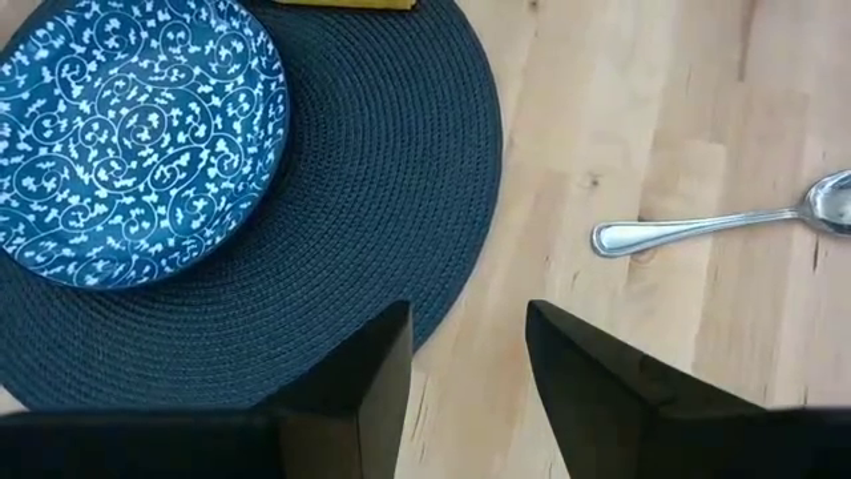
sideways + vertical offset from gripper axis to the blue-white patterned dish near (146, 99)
left by 0.206 m / up by 0.046 m
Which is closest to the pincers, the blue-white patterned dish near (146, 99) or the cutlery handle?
the cutlery handle
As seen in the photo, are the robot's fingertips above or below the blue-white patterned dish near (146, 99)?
below
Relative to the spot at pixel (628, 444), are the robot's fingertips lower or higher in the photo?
higher
